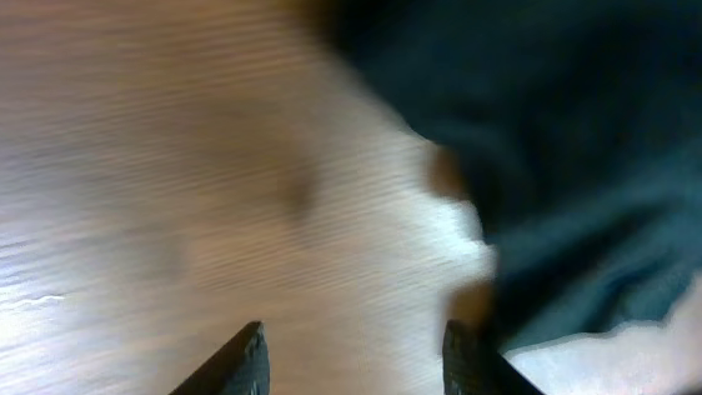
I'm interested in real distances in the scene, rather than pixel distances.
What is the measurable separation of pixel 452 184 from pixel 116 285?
93 mm

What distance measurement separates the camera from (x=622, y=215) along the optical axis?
0.477 feet

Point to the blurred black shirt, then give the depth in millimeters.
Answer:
(582, 136), 123 millimeters

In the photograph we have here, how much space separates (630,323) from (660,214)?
3.01 inches

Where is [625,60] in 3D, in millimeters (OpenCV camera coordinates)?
(78, -39, 113)

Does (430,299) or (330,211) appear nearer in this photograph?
(330,211)

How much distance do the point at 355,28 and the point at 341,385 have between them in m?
0.124

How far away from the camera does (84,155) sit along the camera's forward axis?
8.4 cm

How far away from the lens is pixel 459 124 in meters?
0.107

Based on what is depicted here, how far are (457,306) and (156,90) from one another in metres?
0.120

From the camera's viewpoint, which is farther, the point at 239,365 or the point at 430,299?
the point at 430,299

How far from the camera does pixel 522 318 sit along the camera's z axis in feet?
0.531

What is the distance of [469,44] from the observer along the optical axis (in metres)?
0.097

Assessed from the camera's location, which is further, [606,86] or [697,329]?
[697,329]

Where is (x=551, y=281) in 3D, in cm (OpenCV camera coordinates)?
(7.8, 3.3, 15.6)

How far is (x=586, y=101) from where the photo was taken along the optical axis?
0.384 feet

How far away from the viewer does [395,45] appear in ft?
0.299

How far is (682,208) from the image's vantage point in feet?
0.504
